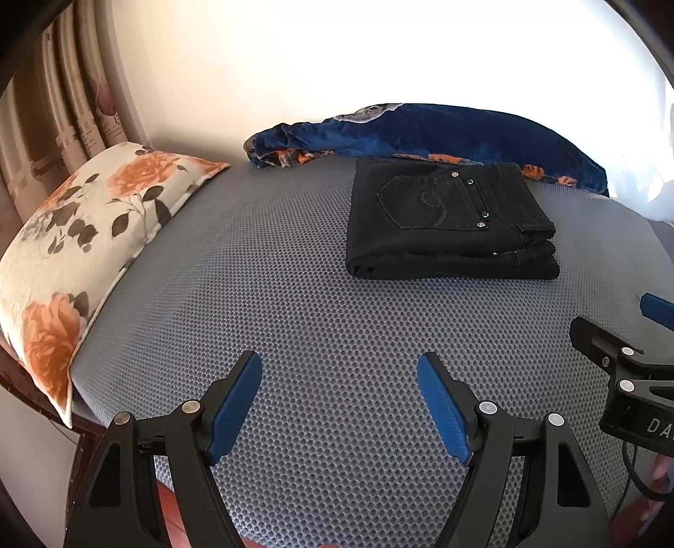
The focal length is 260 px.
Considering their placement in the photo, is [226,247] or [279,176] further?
[279,176]

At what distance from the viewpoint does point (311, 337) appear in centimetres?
22.6

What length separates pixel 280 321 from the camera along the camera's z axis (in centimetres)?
24.2

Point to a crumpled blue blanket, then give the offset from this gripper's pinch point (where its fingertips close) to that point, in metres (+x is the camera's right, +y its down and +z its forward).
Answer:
(442,131), offset (0.183, -0.301, 0.236)

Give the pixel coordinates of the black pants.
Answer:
(448,223)

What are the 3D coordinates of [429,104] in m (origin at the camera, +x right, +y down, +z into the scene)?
(0.171, -0.335, 0.373)

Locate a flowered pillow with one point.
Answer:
(84, 236)

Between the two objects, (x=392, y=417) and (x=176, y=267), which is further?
(x=176, y=267)

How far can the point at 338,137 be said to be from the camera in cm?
42.5

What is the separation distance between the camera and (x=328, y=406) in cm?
18.4

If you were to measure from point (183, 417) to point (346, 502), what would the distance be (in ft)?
0.45

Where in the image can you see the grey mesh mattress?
(295, 295)

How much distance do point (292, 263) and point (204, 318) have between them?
0.12 m

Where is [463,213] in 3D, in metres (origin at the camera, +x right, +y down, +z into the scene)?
(0.149, -0.083, 0.273)

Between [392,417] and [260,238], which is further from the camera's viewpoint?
[260,238]

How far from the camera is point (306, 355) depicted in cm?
21.7

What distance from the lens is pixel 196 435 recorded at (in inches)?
2.36

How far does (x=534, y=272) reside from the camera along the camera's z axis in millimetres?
225

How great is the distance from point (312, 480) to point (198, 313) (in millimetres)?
211

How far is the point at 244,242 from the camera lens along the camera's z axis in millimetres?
332

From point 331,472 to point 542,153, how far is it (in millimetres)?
573
